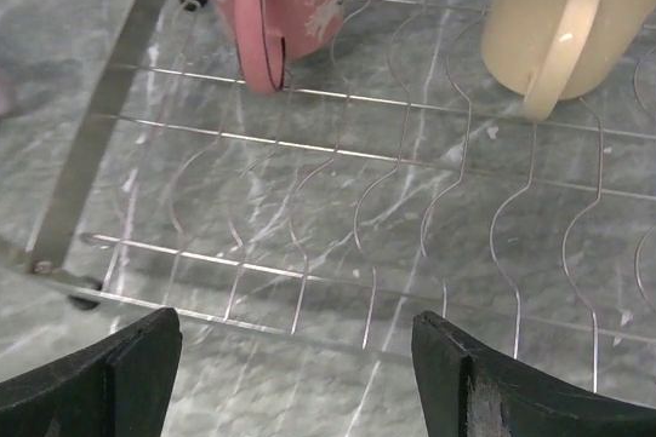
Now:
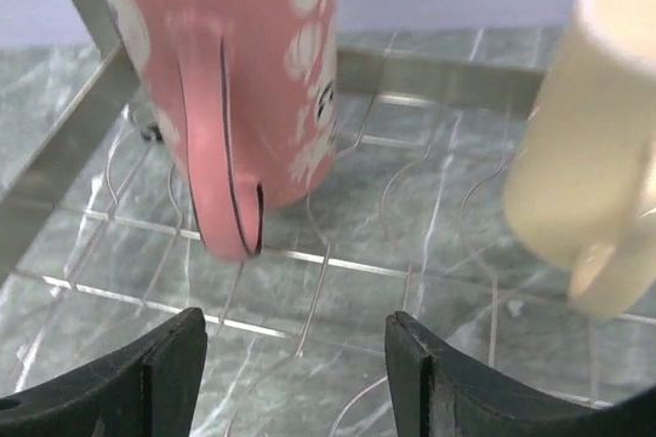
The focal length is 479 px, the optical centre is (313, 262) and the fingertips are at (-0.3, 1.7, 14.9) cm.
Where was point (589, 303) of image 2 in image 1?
[530, 114]
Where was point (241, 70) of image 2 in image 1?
out of view
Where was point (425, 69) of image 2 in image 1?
out of view
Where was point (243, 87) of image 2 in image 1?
out of view
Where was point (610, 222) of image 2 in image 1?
[544, 52]
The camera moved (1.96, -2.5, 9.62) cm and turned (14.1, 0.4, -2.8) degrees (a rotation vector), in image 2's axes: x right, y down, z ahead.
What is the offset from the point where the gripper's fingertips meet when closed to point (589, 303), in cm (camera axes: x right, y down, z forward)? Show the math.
In image 1: (530, 114)
Lens distortion: small
With the camera's turn undone = (530, 114) rotated by (-14.1, -0.4, 2.8) degrees = (521, 247)
Disparity in x = 521 - 589 = -68 px
Pixels from centre = 521 - 313 = 208 px
Depth = (focal length × move right - pixels from centre × move ahead) / disparity = (479 × 1.96 - 208 × 9.62) / (-68) = (938.84 - 2000.96) / (-68) = -1062.12 / (-68) = 15.6 cm
Right of the camera = (x - centre x) × depth / focal length = (589 - 313) × 15.6 / 479 = 9.0 cm
Down from the camera = (y - centre y) × depth / focal length = (303 - 262) × 15.6 / 479 = 1.3 cm
Offset = (right, down, depth) - fingertips = (9.0, 1.3, 15.6) - (-0.3, 1.7, 14.9) = (9.3, -0.4, 0.7) cm
Between the fingers? no
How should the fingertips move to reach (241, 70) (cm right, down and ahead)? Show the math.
In image 1: out of view, so can't triangulate
Depth by eye ≈ 17.3 cm
Right of the camera = (x - centre x) × depth / focal length = (241 - 313) × 17.3 / 479 = -2.6 cm
Down from the camera = (y - centre y) × depth / focal length = (70 - 262) × 17.3 / 479 = -6.9 cm
Offset = (right, down, depth) - fingertips = (-2.6, -6.9, 17.3) - (-0.3, 1.7, 14.9) = (-2.3, -8.6, 2.4) cm
Between the fingers? no
